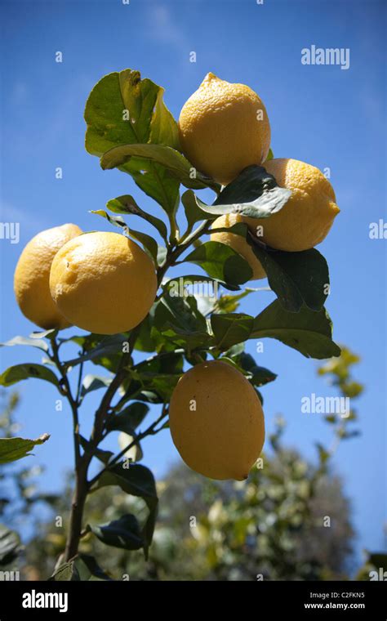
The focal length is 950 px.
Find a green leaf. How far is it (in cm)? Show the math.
Location: (132, 131)
Opposite edges: (106, 76), (170, 212)
Apparent size = √((170 - 106)² + (212 - 76)²) = 150 px
True size ≈ 10.1 cm
Depth = focal length × true size / apparent size = 950 × 10.1 / 150 = 64.0 cm
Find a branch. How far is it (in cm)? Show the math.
Location: (68, 396)
Opposite edges: (55, 336), (77, 465)
Apparent size = √((77 - 55)² + (465 - 336)²) = 131 px
True size ≈ 10.2 cm
Depth = focal length × true size / apparent size = 950 × 10.2 / 131 = 74.0 cm
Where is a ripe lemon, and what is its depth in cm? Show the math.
Location: (216, 421)
Opposite edges: (202, 362), (231, 478)
Apparent size = √((231 - 202)² + (478 - 362)²) = 120 px
True size ≈ 7.8 cm
Depth = focal length × true size / apparent size = 950 × 7.8 / 120 = 61.8 cm
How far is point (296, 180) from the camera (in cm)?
61.3
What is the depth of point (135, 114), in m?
0.641
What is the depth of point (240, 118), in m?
0.622
